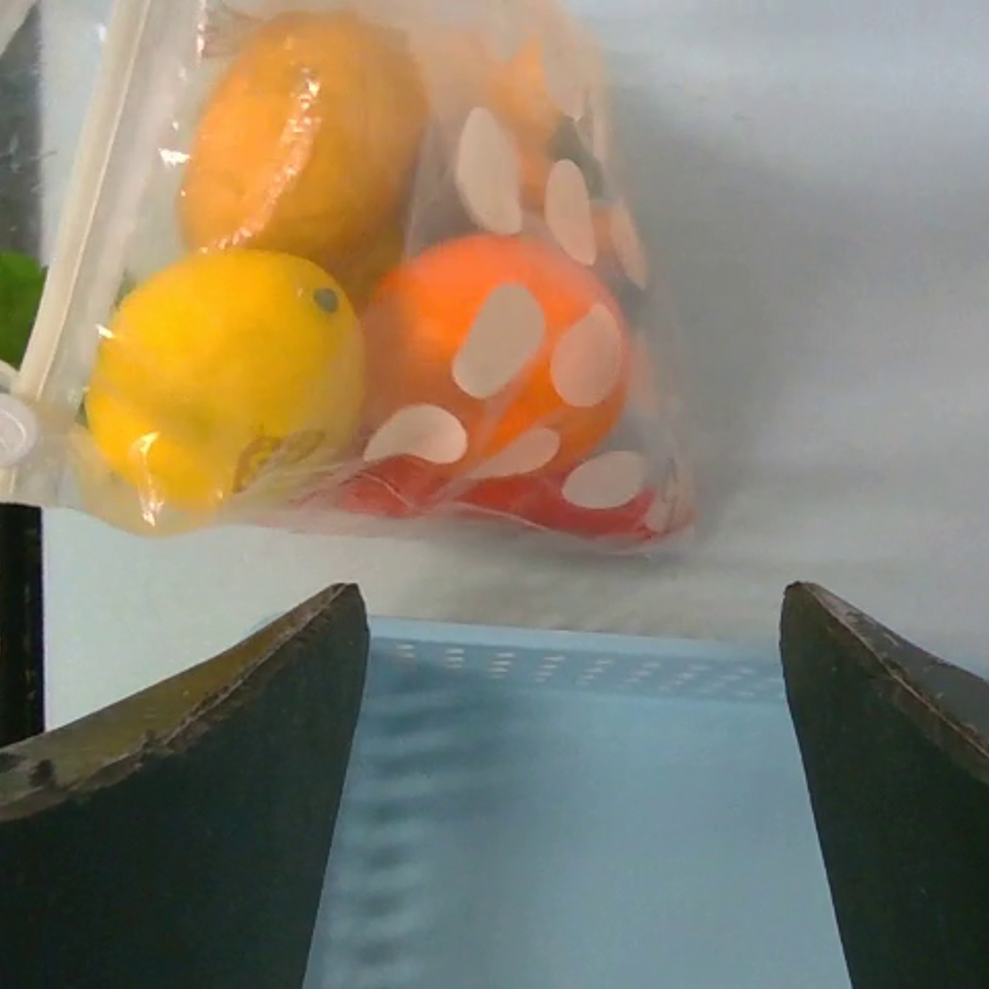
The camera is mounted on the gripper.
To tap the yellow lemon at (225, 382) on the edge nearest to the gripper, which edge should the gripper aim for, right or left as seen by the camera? right
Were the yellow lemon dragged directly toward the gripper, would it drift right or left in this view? right
